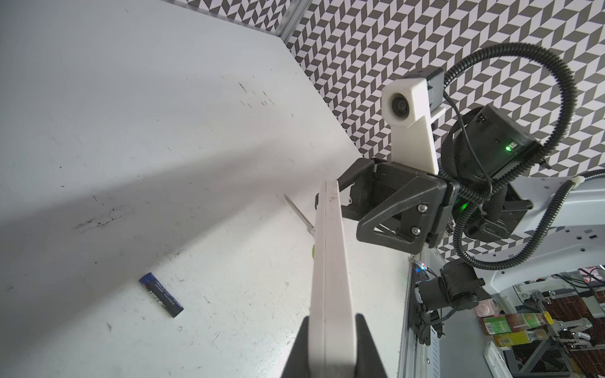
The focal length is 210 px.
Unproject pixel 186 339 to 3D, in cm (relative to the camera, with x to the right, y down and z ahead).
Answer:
(-12.4, 10.9, 18.6)

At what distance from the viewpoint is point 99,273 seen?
16.7cm

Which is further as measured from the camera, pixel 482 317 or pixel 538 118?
pixel 482 317

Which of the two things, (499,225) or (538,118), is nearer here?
(499,225)

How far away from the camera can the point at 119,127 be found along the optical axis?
0.733 feet

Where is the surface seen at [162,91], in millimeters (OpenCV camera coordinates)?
(-215, -142, 278)

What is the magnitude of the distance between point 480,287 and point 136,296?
520 millimetres

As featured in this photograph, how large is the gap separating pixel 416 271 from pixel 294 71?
61.9 centimetres

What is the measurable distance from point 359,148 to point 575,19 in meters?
0.545

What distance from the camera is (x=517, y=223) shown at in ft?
0.768

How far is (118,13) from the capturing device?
0.284 metres

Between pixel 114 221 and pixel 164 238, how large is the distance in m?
0.039

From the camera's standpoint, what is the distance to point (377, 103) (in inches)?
26.34

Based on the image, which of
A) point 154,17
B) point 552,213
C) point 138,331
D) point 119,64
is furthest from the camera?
point 154,17

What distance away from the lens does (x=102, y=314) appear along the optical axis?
0.523 feet

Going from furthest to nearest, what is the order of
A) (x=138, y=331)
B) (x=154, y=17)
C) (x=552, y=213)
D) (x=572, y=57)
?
(x=572, y=57) > (x=154, y=17) > (x=552, y=213) > (x=138, y=331)

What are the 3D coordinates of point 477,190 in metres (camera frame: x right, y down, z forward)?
(0.150, -0.017, 0.212)

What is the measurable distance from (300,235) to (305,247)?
0.066 ft

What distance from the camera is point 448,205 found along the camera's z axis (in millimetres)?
189

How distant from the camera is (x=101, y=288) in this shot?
0.165 meters

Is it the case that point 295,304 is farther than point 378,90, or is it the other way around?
point 378,90

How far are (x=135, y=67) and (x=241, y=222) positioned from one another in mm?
225

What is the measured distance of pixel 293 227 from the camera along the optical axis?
0.336 m
